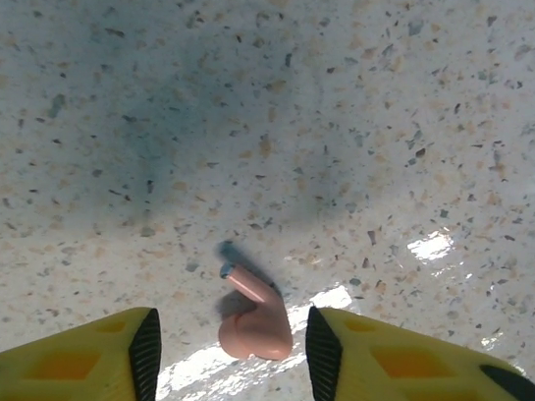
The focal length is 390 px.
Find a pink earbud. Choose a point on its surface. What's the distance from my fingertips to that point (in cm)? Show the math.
Where the fingertips would meet: pixel (233, 326), depth ≈ 9.3 cm
Pink earbud: pixel (260, 332), depth ≈ 11.3 cm
Ahead = object depth - fingertip depth = 11.3 - 9.3 = 2.0 cm
Right of the fingertips ≈ 0.8 cm
Down from the fingertips ≈ 0.9 cm
Straight-line distance = √(ahead² + right² + down²) = √(2.0² + 0.8² + 0.9²) = 2.3 cm
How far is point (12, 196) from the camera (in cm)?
11.4
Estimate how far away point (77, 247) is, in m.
0.118
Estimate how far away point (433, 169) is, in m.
0.110
